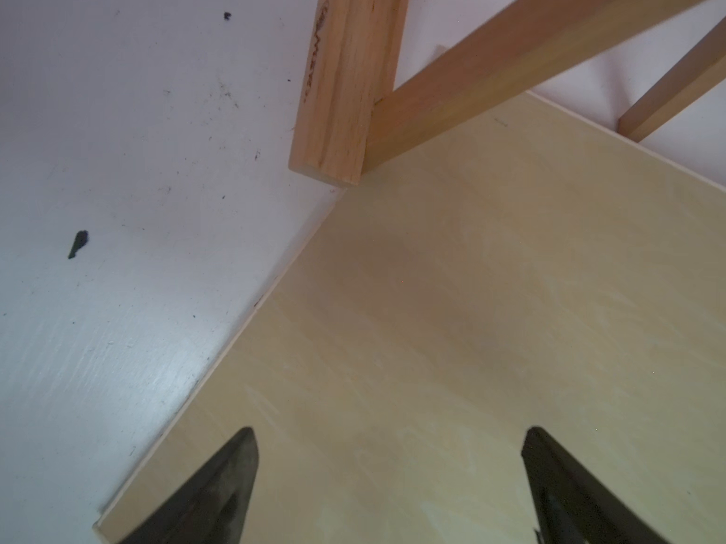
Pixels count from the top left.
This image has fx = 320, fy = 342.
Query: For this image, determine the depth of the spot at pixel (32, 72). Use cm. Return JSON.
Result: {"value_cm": 15.5}
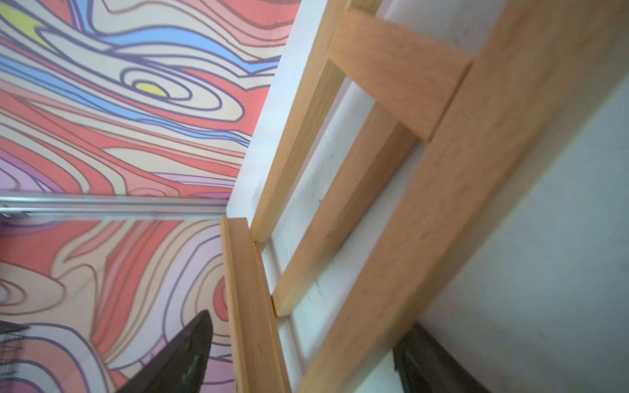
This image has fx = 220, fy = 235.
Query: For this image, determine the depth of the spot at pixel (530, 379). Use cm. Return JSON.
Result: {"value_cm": 6.2}
